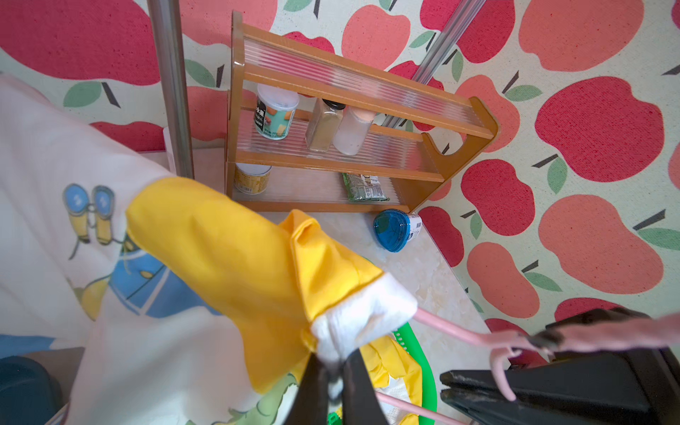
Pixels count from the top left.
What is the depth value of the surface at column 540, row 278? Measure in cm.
54.0
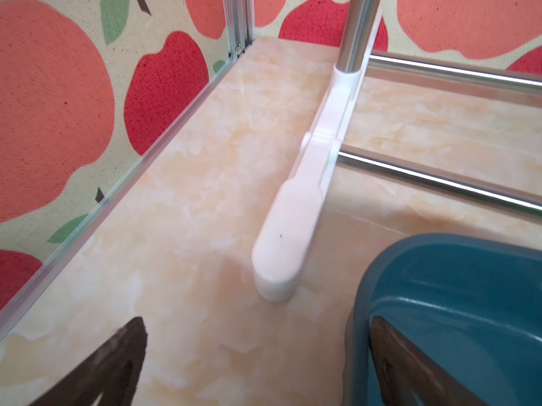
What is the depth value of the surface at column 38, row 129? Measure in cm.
18.5
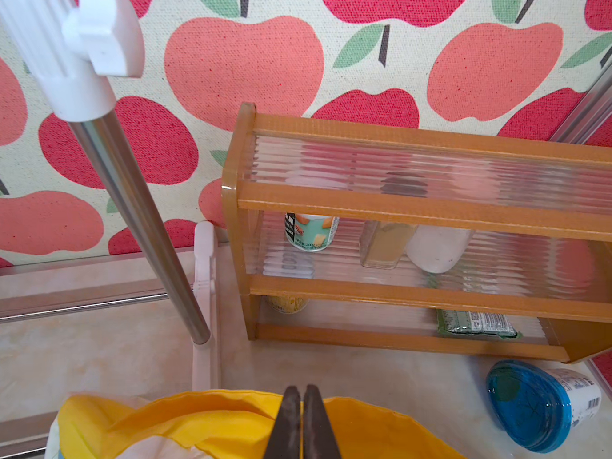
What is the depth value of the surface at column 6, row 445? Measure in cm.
33.8
